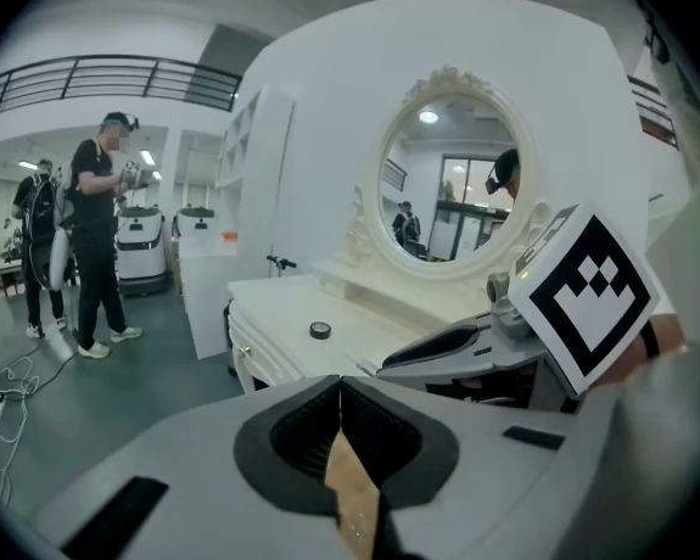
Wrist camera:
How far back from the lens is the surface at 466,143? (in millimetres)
447 mm
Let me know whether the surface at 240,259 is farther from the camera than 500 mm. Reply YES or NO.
YES
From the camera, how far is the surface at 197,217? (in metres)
1.890 m
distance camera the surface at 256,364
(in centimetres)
41.5 cm
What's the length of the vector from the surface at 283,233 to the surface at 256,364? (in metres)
0.932 m
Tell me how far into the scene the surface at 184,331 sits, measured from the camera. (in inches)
49.3 in
